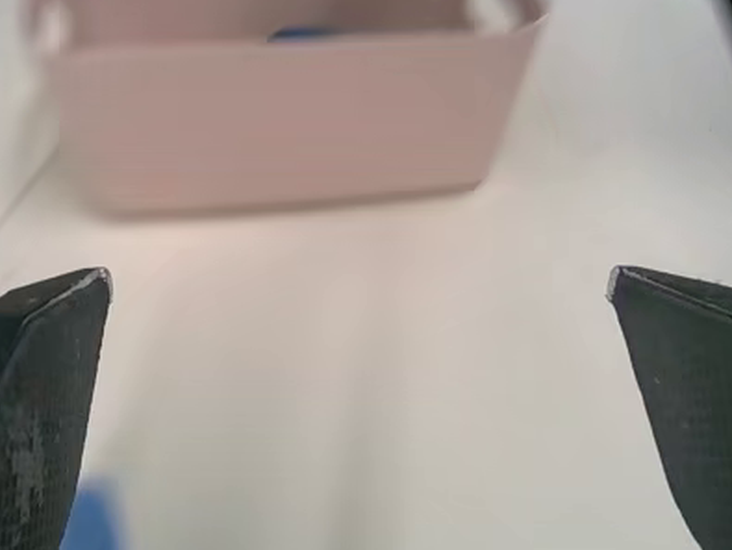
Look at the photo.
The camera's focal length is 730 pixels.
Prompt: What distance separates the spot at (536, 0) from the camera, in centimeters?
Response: 32.8 cm.

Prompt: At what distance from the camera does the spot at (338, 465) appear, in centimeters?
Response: 26.7 cm.

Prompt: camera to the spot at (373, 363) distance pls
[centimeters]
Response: 30.0 cm.

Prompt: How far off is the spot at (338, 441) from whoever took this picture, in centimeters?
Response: 27.4 cm.

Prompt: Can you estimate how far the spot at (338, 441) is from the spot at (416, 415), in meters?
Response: 0.032 m.

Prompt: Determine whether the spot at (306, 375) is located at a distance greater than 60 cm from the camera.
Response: No.

